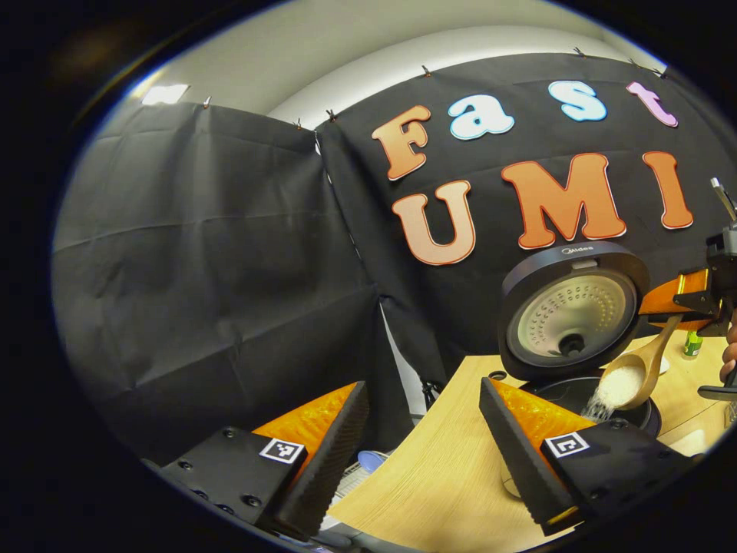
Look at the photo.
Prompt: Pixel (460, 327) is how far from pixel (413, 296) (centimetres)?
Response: About 24.8cm.

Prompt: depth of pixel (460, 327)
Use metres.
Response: About 0.921m from the camera.

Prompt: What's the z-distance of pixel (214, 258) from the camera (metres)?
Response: Roughly 0.582m.

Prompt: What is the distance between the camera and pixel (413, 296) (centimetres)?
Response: The camera is 102.7cm from pixel (413, 296).

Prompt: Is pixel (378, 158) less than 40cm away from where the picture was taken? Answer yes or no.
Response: No

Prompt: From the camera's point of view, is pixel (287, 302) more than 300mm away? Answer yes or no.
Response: Yes

